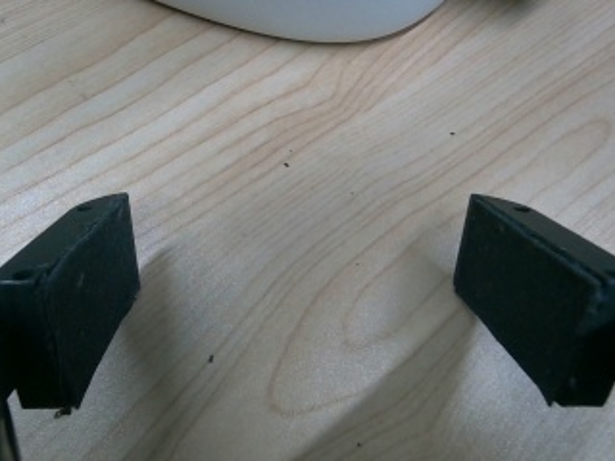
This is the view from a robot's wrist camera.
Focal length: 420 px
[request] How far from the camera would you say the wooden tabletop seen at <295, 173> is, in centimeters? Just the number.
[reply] 11.3
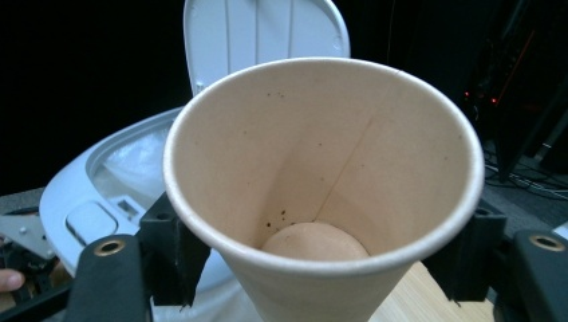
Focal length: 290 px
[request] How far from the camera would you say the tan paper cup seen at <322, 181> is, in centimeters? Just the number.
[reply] 14.2
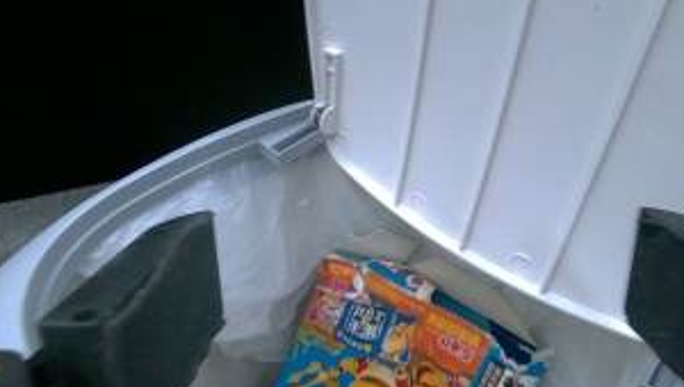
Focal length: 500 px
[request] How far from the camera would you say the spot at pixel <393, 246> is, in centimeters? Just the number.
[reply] 24.8
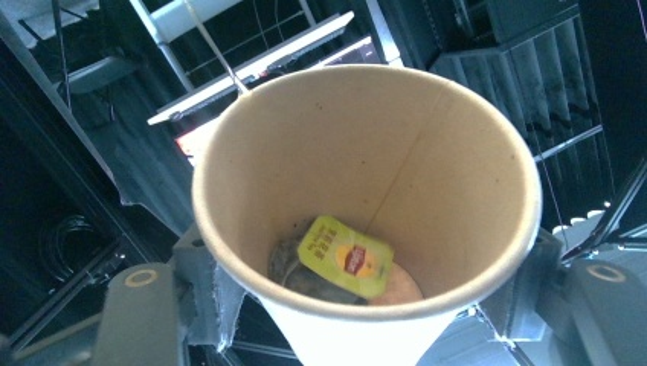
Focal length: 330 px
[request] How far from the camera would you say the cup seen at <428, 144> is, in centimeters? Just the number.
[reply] 9.7
